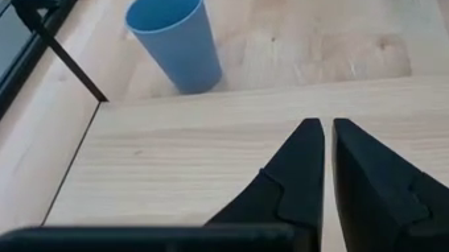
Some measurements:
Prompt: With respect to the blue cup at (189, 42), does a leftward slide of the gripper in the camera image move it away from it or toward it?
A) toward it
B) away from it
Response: A

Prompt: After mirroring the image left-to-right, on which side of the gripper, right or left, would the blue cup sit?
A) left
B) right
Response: B

